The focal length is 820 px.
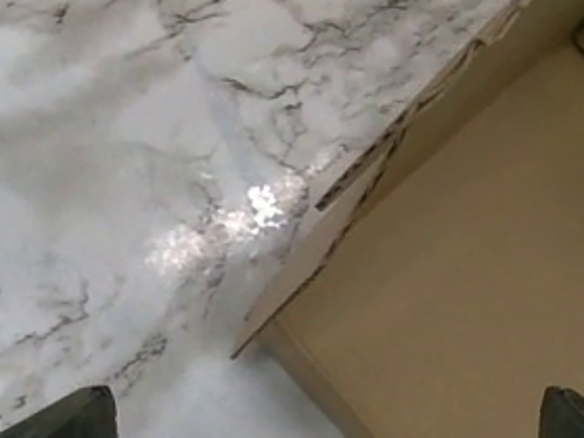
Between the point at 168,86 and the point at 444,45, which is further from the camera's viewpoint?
the point at 444,45

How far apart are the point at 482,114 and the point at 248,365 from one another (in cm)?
13.9

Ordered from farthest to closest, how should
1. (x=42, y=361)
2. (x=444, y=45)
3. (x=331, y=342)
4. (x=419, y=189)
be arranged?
(x=444, y=45)
(x=419, y=189)
(x=331, y=342)
(x=42, y=361)

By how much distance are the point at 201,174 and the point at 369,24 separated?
93mm

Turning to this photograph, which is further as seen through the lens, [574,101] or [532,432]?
[574,101]

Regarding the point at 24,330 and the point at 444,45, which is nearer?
the point at 24,330

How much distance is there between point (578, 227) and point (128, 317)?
0.184 metres

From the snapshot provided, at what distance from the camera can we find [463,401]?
0.300 meters

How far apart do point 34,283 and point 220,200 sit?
6.8 centimetres

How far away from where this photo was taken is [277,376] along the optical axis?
0.930 feet

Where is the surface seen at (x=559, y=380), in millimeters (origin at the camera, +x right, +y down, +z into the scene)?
(106, 64, 313)

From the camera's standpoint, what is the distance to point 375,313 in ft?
0.977

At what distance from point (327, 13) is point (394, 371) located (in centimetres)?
13.9

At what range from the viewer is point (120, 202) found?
11.15 inches

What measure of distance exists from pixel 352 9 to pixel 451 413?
0.160 metres

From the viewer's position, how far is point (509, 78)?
0.315 metres

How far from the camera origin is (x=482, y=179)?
32.3 cm

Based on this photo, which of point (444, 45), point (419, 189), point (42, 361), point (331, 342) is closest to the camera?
point (42, 361)

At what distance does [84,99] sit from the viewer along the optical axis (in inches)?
11.35

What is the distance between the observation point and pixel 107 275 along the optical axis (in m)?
0.276

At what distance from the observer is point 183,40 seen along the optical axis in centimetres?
30.4

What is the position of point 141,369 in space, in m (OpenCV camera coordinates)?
(-0.049, 0.050, 0.271)

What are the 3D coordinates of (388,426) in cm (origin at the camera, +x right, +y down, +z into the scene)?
(3.5, 7.5, 28.9)
